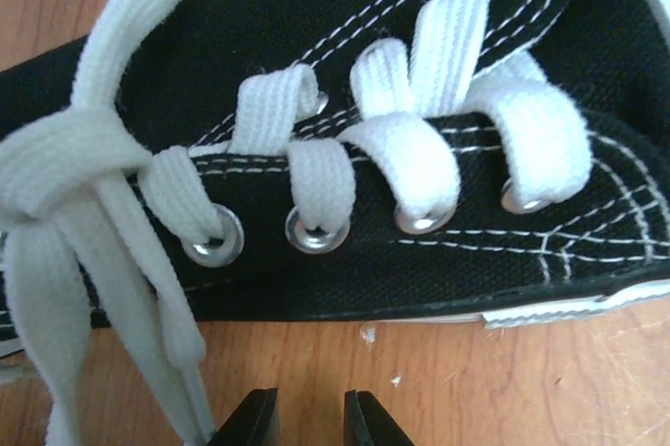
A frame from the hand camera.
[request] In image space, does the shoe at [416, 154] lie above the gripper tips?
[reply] yes
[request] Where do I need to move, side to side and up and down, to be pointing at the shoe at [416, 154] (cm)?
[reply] 1.4 cm right; 5.9 cm up
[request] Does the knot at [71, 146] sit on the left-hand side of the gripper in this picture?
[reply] yes
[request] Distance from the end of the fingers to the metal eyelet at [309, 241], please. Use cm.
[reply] 4.6 cm
